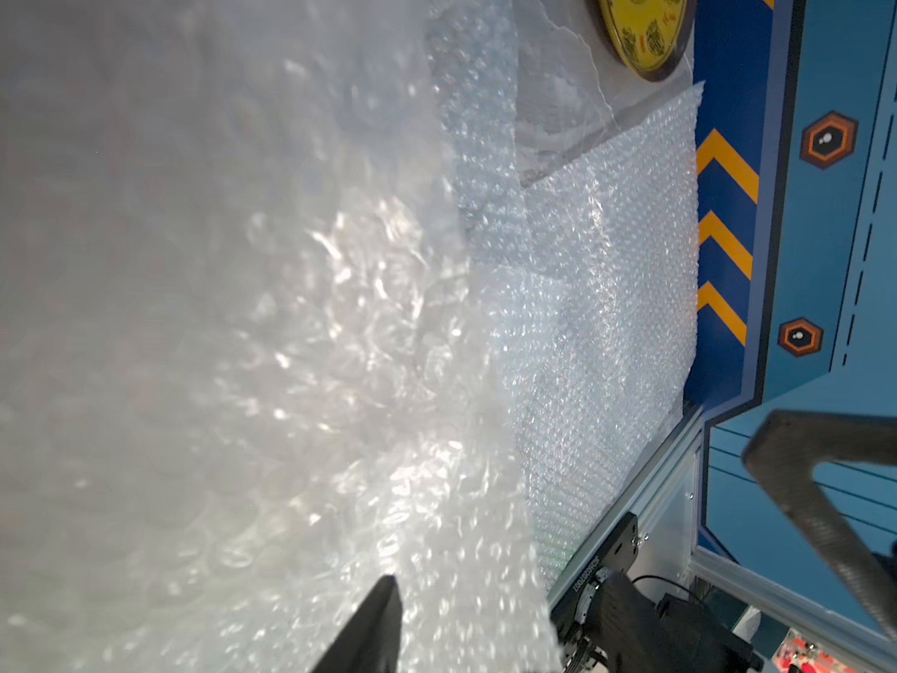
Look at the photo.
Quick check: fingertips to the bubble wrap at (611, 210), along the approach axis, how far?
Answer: 27.3 cm
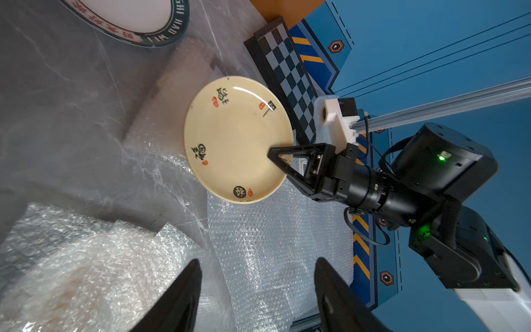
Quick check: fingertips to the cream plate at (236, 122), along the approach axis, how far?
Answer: 18.3 cm
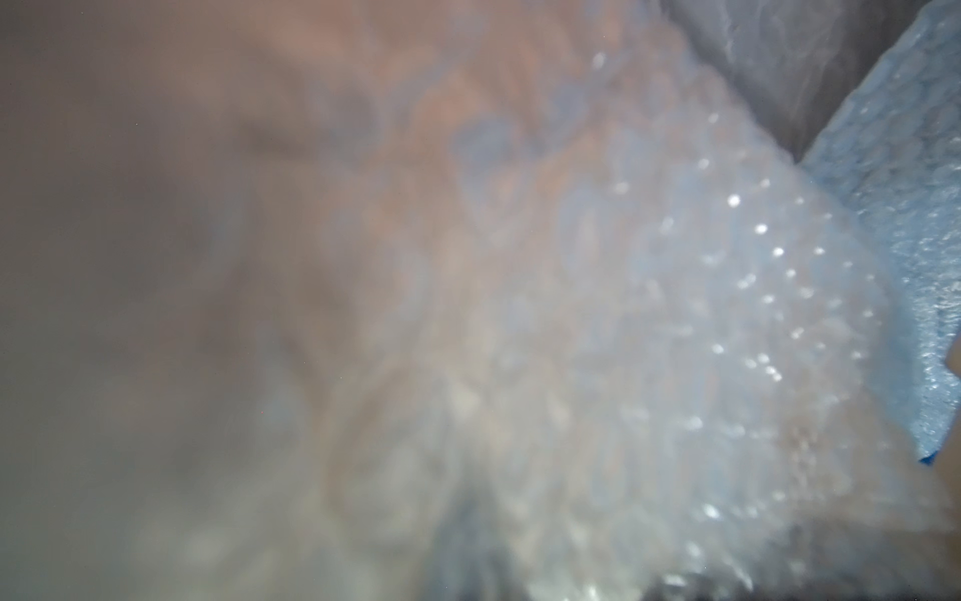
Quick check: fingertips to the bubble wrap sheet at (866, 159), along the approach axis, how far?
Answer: 5.4 cm
